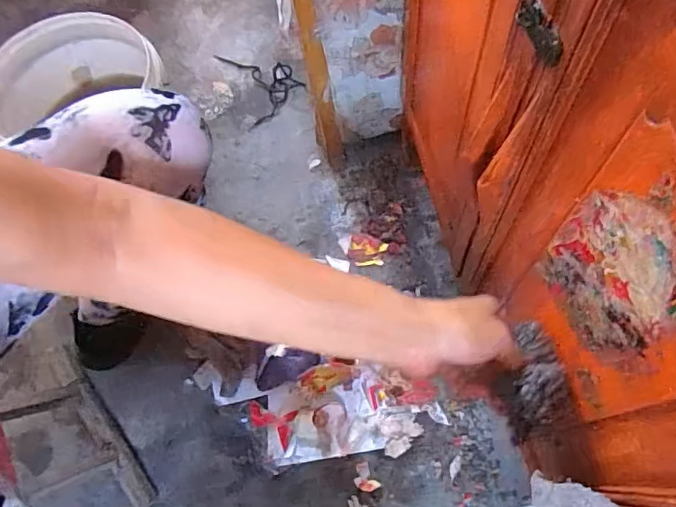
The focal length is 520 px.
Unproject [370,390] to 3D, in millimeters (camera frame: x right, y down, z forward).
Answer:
(50, 206, 787)

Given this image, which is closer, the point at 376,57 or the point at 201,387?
the point at 376,57

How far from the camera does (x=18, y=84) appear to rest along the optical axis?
34.74 inches

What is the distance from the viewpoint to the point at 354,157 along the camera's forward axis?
941 mm

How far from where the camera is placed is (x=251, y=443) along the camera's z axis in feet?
2.561

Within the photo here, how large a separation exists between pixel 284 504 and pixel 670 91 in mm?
717

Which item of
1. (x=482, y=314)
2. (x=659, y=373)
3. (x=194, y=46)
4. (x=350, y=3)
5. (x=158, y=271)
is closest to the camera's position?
(x=659, y=373)

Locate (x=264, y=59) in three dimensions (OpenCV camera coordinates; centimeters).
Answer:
(-14.5, -38.7, 105.6)

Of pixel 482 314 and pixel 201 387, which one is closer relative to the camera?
pixel 482 314

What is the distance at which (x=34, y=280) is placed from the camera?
35.2 cm

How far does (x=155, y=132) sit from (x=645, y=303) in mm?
383

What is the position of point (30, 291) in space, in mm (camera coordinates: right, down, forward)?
(-269, 34, 477)

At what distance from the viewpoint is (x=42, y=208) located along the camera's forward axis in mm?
320

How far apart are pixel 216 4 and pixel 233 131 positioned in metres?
0.334

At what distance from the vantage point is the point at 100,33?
825 mm

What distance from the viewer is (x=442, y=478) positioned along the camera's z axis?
0.742 metres

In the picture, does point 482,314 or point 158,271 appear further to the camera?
point 482,314

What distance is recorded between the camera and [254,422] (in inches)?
31.06

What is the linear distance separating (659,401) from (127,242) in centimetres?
34.0

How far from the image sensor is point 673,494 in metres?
0.289

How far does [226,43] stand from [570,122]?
3.080 ft

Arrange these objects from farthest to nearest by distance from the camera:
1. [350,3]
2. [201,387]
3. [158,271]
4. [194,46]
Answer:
[194,46]
[201,387]
[350,3]
[158,271]

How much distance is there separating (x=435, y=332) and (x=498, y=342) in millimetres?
51
